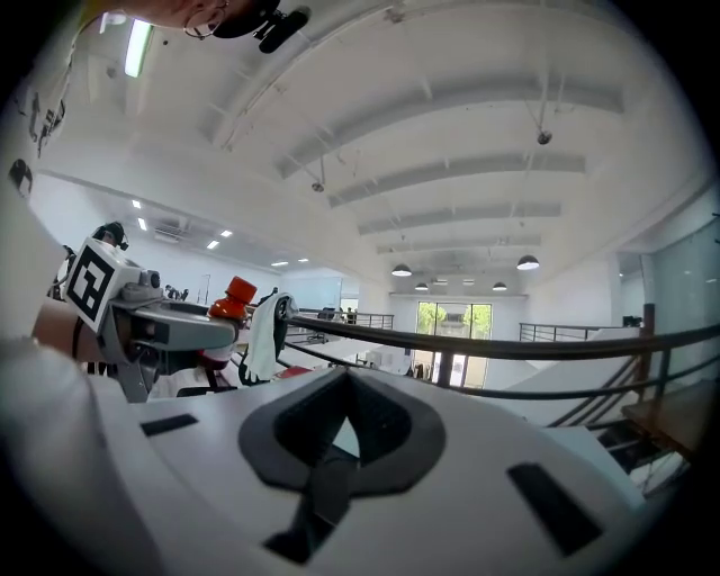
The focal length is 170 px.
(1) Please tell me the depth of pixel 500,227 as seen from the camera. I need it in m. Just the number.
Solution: 3.740
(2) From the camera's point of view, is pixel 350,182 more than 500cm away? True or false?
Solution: False
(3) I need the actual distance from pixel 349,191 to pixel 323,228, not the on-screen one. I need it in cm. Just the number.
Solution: 118.4
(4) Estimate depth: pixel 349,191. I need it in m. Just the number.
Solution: 3.739
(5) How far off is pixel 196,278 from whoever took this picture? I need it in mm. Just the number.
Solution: 4737
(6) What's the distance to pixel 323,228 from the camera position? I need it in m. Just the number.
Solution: 4.365
